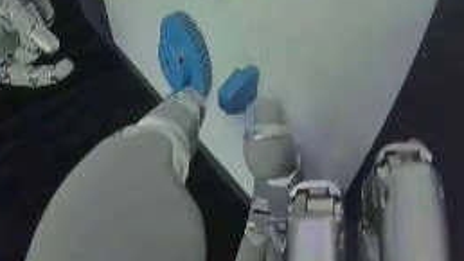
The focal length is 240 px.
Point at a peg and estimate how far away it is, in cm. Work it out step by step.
Pixel: (236, 89)
Edge pixels: (222, 108), (257, 73)
Size in the image = sqrt((257 - 222)**2 + (108 - 73)**2) = 49 px
Physical size ~ 3.2 cm
Depth = focal length * physical size / size in the image = 240 * 3.2 / 49 = 15.7 cm
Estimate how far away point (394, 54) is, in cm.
8.4
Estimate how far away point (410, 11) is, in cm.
6.9
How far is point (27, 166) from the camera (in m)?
0.693
